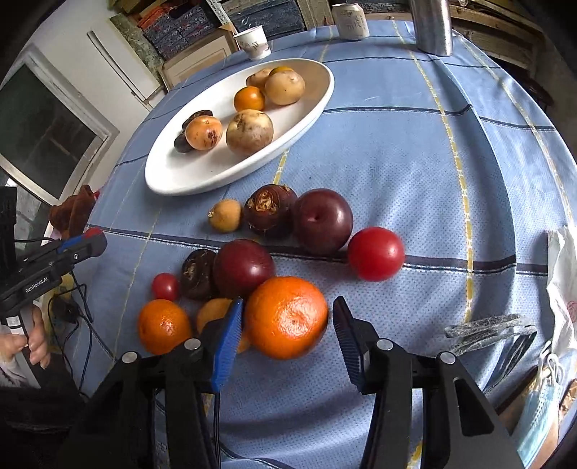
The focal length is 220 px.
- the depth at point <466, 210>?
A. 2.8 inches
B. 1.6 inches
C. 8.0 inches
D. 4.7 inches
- D.
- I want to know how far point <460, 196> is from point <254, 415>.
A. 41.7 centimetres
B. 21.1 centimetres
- B.
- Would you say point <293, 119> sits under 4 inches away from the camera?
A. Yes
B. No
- B.
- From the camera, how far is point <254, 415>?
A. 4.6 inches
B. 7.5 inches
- A.
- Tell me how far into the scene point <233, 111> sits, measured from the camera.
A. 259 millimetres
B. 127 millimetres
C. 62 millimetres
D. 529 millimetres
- A.
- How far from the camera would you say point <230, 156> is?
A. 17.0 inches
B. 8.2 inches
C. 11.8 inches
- B.
